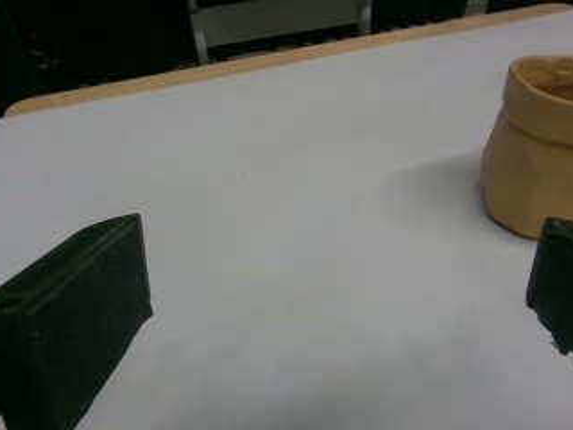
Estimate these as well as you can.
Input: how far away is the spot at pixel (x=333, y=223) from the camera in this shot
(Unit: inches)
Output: 9.0 in
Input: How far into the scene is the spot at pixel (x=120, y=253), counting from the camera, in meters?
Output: 0.080 m
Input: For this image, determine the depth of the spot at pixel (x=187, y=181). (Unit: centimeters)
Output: 27.1 cm
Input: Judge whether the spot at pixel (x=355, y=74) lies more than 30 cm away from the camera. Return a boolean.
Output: true
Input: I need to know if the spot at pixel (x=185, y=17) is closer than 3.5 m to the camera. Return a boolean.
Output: true
